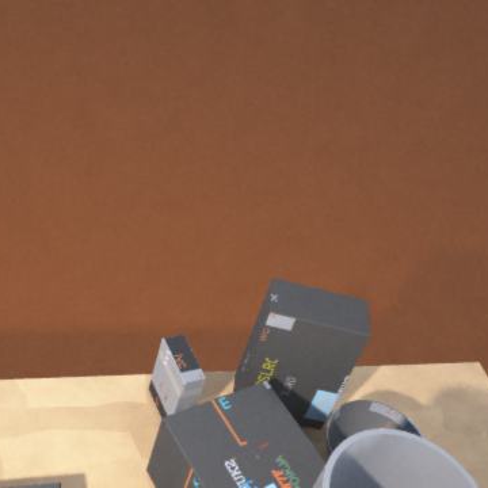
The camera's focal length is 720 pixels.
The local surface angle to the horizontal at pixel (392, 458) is 90 deg.
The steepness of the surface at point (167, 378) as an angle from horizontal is 90 deg.
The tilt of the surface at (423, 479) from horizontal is 89 deg.
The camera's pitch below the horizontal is 38 deg.
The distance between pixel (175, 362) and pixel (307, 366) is 4.1 inches.
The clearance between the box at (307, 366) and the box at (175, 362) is 1.6 inches.
